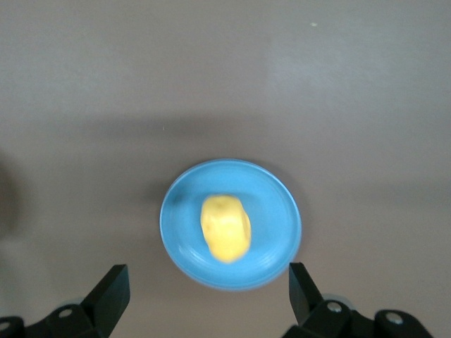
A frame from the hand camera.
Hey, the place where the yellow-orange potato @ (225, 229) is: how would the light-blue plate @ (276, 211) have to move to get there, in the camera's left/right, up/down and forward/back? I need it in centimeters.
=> left by 6.9, down by 1.8 and back by 3.2
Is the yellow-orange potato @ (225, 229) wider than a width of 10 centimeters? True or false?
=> False.
